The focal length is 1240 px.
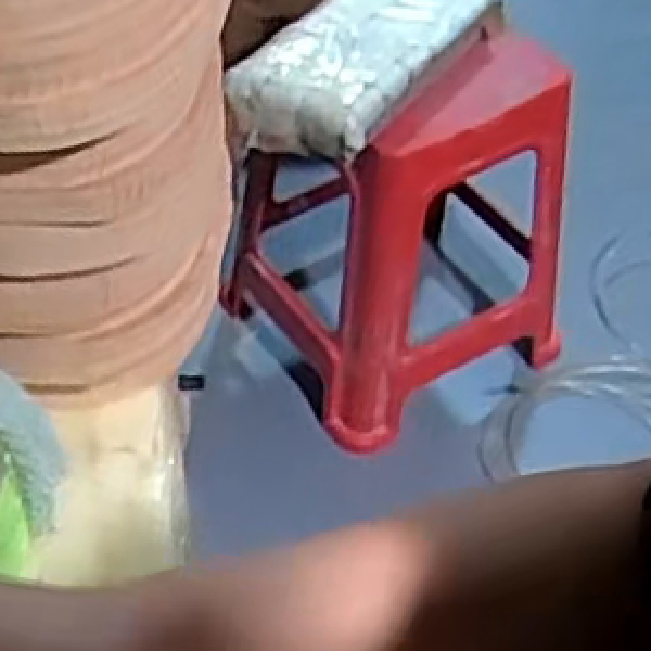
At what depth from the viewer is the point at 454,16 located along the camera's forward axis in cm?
149.5

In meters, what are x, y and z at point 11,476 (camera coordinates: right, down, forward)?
(-0.154, 0.074, 0.593)

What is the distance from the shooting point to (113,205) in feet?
1.988

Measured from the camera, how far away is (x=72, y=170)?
1.917 feet

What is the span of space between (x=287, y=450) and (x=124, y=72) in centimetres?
121.3

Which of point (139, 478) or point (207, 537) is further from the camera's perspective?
point (207, 537)

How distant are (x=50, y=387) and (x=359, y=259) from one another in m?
0.901

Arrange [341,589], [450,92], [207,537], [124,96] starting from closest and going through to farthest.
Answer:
[341,589]
[124,96]
[450,92]
[207,537]

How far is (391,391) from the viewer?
1709 mm

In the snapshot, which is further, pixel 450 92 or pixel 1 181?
pixel 450 92

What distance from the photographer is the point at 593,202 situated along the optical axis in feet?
6.331

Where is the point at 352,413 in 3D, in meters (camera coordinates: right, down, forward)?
(0.037, 0.123, 1.727)

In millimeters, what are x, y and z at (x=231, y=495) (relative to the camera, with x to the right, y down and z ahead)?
(-131, 237, 1706)

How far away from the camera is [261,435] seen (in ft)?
5.693

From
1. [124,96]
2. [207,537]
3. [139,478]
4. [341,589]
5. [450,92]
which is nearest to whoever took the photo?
[341,589]

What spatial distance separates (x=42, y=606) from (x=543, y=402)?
145.5 centimetres

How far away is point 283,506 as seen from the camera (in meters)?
1.734

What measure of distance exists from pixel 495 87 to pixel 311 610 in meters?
1.168

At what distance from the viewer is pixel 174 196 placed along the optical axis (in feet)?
2.137

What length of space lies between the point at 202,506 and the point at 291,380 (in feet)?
0.729

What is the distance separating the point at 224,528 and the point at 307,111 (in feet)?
2.030

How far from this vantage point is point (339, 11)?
4.710 feet
